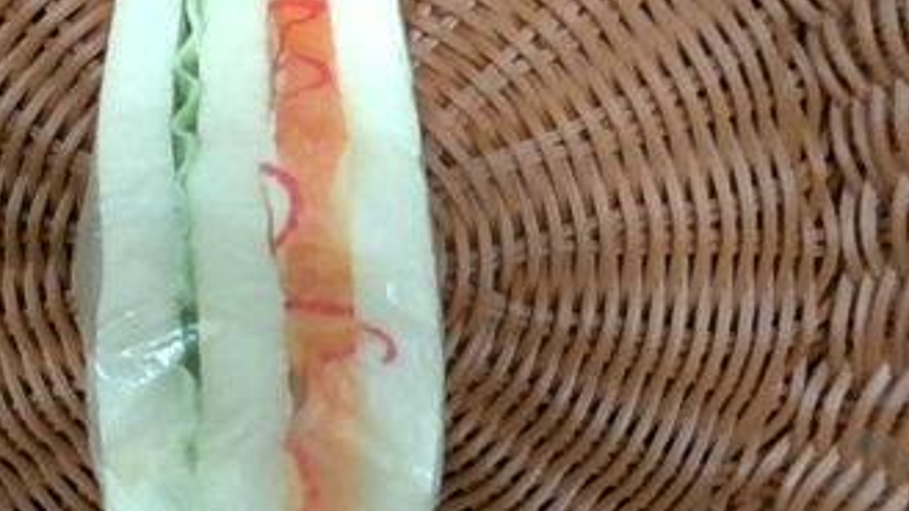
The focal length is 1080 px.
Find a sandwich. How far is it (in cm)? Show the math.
Location: (261, 379)
Edges: (89, 400), (443, 400)
Size in the image = 443 - 89 = 354 px
Actual size ≈ 4.6 cm
Distance = focal length · actual size / size in the image = 1080 · 4.6 / 354 = 14.0 cm
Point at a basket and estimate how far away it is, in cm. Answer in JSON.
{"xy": [783, 133], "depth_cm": 21.8}
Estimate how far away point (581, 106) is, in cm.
21.5
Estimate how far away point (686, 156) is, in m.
0.217
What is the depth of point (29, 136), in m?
0.222
